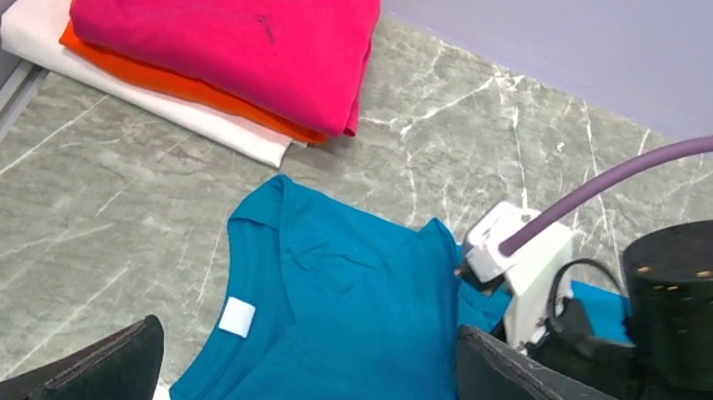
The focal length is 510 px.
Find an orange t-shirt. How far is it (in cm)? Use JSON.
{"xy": [151, 77], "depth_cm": 42.3}
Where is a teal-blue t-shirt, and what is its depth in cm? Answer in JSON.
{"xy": [336, 388], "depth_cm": 38.8}
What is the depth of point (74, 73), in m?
0.433
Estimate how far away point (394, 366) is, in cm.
40.8
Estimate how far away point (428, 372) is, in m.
0.415
